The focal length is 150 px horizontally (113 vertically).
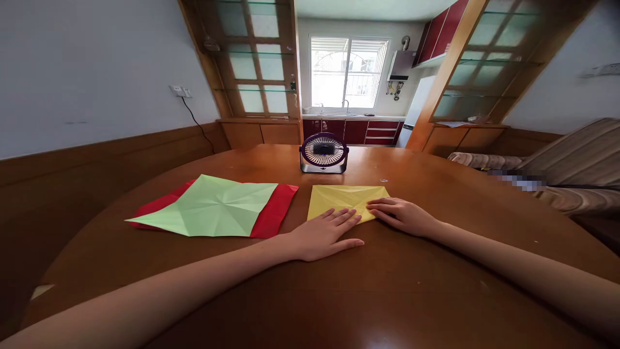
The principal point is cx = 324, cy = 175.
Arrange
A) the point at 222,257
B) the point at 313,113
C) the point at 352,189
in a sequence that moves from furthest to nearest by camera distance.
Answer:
the point at 313,113 → the point at 352,189 → the point at 222,257

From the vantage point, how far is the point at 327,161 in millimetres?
526

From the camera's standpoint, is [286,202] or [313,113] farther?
[313,113]

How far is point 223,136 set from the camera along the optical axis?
165.5 centimetres

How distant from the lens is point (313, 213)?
0.342 metres

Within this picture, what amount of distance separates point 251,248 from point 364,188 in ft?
1.063

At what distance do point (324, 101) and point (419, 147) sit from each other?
7.859 ft

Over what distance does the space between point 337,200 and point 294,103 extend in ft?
5.628

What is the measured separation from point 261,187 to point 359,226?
0.291 m

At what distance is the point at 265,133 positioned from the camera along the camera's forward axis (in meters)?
1.681

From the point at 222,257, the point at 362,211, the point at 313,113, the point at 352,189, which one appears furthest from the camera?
the point at 313,113

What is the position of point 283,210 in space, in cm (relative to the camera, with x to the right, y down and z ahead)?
(-8.9, 10.3, 33.9)

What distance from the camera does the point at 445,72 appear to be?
1569 millimetres

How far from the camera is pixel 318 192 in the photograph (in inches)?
16.46

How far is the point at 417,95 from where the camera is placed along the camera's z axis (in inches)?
92.81

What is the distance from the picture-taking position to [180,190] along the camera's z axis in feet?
1.292

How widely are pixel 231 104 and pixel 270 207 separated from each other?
201.6 centimetres

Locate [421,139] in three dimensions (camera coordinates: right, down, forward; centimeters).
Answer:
(115.4, -56.8, 182.2)

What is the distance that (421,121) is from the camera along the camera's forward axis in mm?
1843

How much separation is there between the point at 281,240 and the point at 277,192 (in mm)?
201

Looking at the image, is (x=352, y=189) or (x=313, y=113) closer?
(x=352, y=189)

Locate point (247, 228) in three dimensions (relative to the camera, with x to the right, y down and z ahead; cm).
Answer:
(-14.5, 13.4, 29.3)
